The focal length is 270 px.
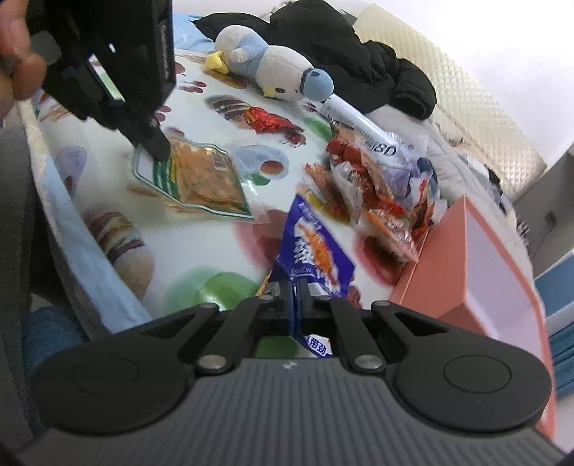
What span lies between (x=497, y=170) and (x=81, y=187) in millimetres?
2156

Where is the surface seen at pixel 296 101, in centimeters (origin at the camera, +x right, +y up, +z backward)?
(1.4, 27.5, -55.9)

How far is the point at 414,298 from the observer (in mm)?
245

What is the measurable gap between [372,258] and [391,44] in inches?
74.24

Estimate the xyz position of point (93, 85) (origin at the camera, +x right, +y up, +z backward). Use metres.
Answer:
(-0.106, 0.074, -0.099)

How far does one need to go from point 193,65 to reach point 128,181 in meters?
0.359

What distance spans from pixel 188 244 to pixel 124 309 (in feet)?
0.256

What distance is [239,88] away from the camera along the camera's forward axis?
1.535 ft

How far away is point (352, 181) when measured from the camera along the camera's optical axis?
1.174 feet

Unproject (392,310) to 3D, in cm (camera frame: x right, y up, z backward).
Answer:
(3.5, -3.0, -8.4)

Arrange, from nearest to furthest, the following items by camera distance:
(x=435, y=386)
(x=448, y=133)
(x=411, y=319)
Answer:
1. (x=435, y=386)
2. (x=411, y=319)
3. (x=448, y=133)

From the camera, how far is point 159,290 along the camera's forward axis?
0.589ft

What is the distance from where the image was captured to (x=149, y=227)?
7.98 inches

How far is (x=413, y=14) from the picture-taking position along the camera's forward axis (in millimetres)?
1380

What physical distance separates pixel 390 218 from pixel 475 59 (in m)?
1.934

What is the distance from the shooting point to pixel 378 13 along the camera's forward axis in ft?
4.763

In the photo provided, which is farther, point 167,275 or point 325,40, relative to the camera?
point 325,40

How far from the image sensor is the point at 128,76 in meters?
0.093

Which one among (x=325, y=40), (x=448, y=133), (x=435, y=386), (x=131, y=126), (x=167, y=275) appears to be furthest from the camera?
(x=448, y=133)

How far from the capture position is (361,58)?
63.1 cm

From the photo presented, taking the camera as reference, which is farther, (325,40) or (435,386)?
(325,40)

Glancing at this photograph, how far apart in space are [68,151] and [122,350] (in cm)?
25.7

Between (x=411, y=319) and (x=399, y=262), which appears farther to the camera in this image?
(x=399, y=262)
